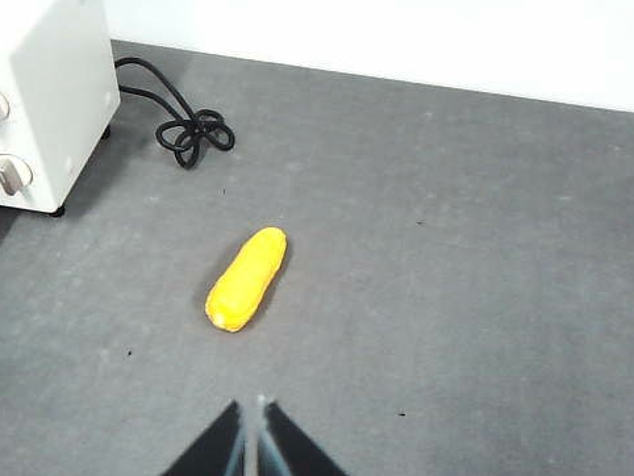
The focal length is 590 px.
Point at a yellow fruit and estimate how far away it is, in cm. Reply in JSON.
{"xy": [246, 278], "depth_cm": 54.8}
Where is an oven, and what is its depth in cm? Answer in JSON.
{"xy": [24, 66], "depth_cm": 49.1}
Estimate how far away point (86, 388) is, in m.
0.514
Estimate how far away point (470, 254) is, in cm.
63.0
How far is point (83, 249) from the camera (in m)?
0.614
